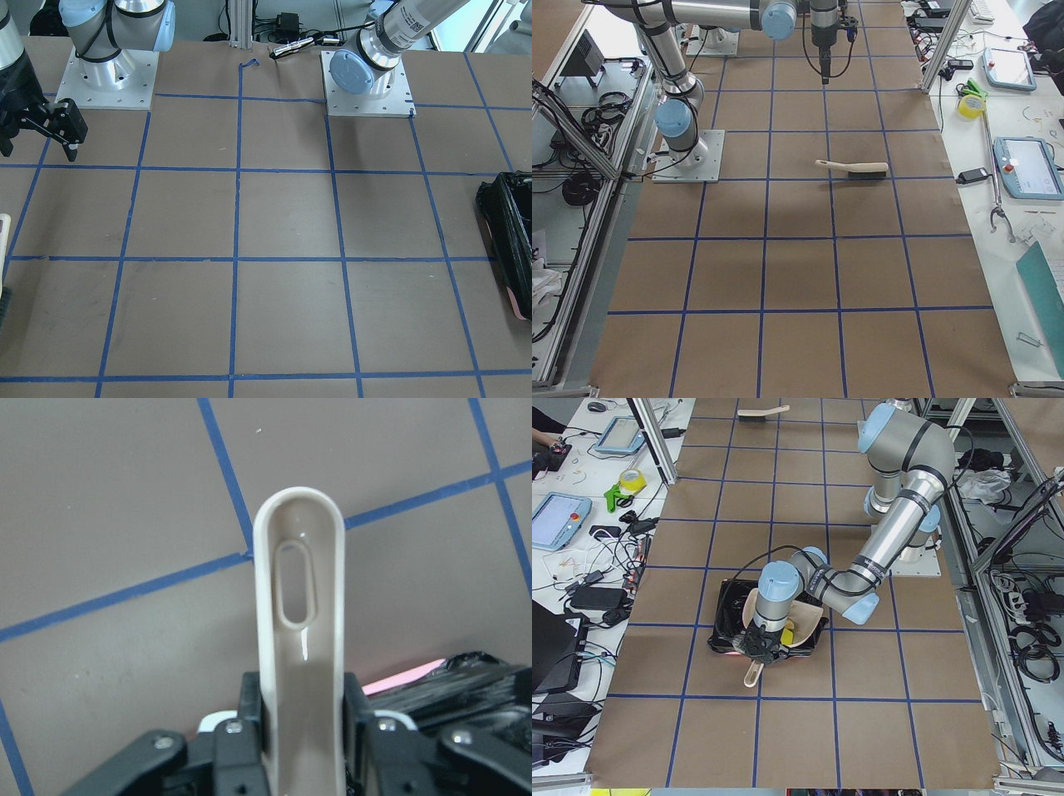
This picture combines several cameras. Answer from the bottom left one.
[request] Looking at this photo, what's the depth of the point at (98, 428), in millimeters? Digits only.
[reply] 325
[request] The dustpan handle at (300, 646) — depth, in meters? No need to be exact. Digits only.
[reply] 0.15
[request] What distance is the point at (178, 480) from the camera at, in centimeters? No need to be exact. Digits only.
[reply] 33
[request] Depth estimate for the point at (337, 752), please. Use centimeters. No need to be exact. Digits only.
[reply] 14
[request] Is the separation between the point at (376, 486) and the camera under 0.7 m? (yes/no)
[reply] Yes.
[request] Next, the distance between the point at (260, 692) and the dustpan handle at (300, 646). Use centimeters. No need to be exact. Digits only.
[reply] 3
